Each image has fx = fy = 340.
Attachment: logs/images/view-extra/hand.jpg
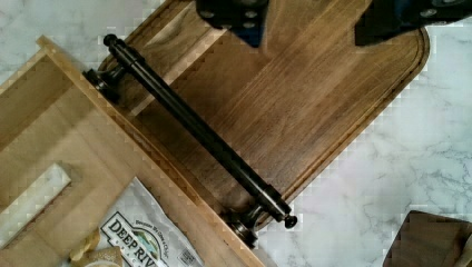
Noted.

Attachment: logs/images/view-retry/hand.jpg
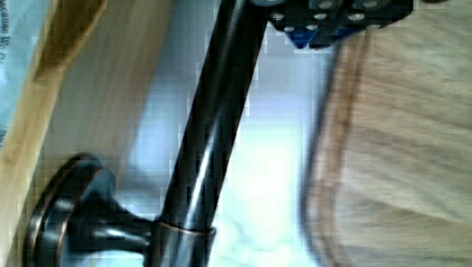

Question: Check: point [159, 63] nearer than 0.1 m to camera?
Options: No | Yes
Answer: No

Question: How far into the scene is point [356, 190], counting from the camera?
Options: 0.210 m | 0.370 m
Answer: 0.210 m

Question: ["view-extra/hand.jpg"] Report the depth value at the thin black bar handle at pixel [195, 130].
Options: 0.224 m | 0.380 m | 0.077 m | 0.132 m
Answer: 0.380 m

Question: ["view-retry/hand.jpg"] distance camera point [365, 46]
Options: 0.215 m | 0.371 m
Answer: 0.215 m

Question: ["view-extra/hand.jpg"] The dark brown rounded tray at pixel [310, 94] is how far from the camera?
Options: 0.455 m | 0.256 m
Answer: 0.455 m

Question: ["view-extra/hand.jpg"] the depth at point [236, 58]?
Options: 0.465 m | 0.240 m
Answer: 0.465 m

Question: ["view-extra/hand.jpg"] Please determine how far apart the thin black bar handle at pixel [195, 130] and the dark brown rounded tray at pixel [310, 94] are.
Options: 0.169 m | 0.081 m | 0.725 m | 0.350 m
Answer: 0.169 m

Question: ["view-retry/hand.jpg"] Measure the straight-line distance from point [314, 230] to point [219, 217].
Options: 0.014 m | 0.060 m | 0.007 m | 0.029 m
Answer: 0.060 m

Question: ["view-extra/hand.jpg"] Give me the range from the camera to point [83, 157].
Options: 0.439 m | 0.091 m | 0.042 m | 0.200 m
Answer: 0.439 m

